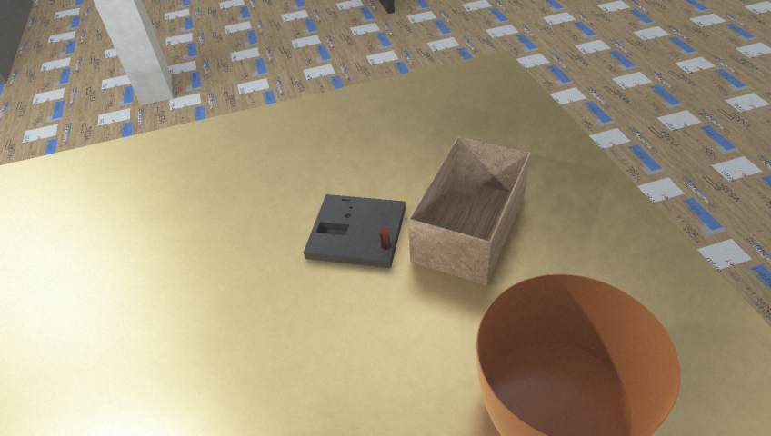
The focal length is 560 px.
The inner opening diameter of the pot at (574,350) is 19.3 centimetres.
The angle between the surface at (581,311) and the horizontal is 81°.
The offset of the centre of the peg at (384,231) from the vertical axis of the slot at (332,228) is 8.9 centimetres.
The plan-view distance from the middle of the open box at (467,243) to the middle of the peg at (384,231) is 13.3 centimetres.
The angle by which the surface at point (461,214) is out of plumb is 90°.
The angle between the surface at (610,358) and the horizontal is 74°.
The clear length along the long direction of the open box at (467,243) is 18.6 centimetres.
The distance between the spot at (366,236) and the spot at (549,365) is 31.0 centimetres.
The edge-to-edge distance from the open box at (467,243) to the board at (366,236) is 2.5 centimetres.
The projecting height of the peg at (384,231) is 3.2 centimetres.
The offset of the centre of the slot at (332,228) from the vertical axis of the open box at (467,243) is 20.6 centimetres.
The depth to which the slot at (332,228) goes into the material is 1.4 centimetres.
